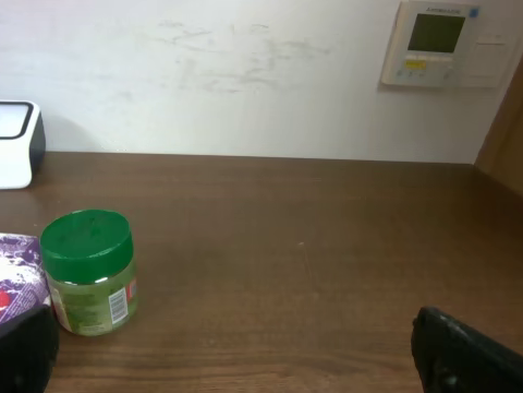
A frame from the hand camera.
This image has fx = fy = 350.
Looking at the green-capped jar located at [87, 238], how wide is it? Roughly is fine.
6 centimetres
